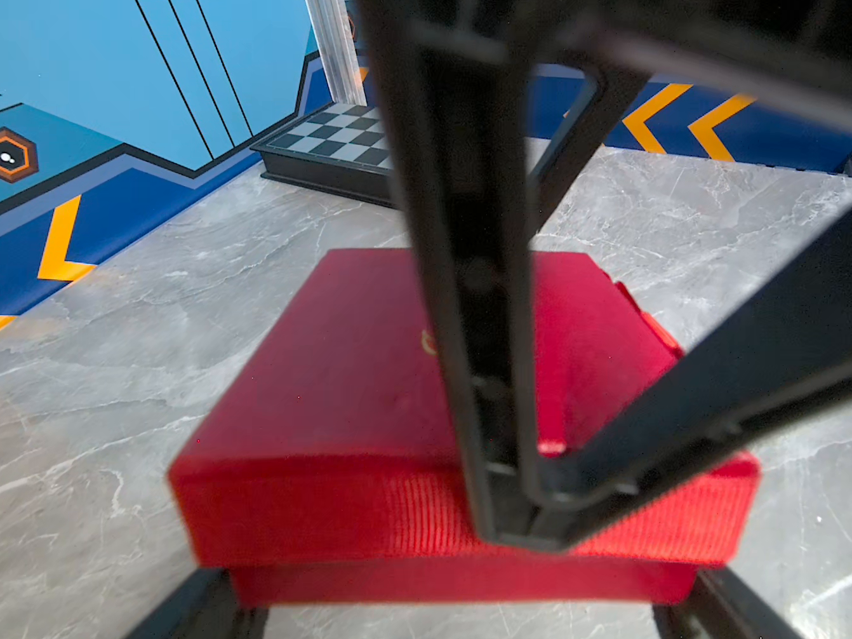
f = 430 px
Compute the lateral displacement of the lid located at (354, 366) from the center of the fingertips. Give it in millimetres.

Left: 20 mm.

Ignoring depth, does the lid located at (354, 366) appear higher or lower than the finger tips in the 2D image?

Higher.

